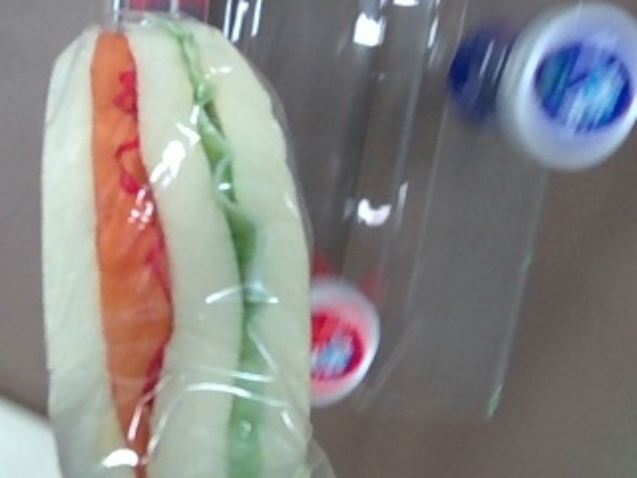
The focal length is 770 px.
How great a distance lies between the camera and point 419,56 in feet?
1.719

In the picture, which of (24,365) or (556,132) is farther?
(24,365)

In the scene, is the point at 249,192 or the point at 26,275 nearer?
the point at 249,192

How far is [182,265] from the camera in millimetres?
126

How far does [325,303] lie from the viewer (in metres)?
0.378

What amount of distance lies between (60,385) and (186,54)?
68 mm

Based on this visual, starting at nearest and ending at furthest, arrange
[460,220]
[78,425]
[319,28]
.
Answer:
[78,425], [319,28], [460,220]

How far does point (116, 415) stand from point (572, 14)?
253 mm

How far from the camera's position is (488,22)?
0.528m

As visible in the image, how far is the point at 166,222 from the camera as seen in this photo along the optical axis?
128 millimetres

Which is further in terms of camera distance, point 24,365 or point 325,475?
point 325,475

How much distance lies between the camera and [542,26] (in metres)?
0.306

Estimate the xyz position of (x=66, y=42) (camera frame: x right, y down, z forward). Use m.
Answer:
(-0.164, -0.127, 0.479)

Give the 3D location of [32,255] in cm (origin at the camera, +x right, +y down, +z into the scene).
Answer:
(-19.6, 1.2, 51.2)

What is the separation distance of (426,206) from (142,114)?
1.411ft

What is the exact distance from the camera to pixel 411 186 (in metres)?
0.548

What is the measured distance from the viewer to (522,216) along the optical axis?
0.571 meters

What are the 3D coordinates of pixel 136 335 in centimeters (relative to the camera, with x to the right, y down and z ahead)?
(-2.9, 1.5, 12.1)

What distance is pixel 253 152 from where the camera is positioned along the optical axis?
5.51 inches

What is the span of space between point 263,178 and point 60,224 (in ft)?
0.120

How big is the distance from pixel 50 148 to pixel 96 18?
37.7 centimetres

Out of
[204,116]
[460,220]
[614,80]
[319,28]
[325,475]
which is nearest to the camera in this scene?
[204,116]

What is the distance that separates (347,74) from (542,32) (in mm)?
227
